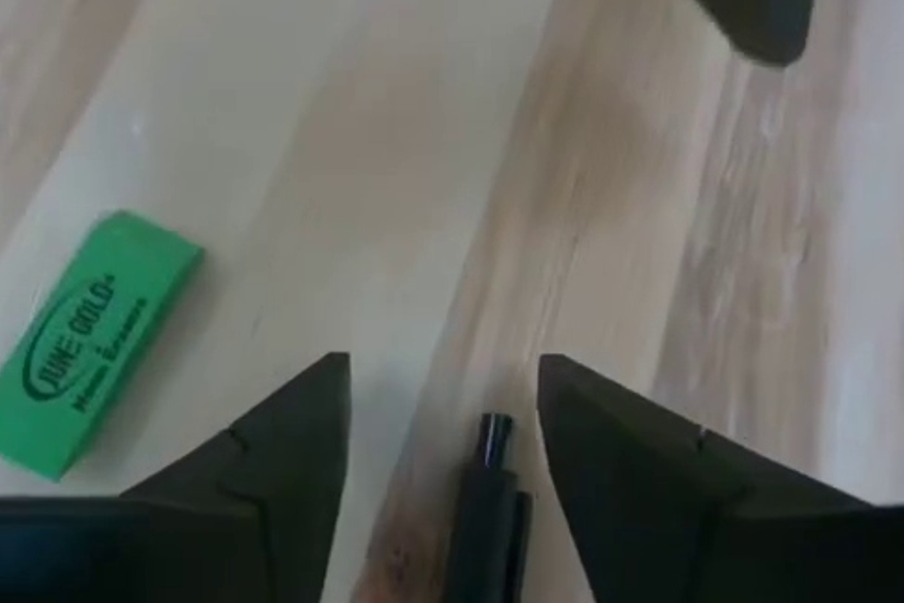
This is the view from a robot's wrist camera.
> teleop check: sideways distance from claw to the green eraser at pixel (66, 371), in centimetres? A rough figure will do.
7 left
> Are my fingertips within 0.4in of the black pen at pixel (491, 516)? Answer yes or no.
no
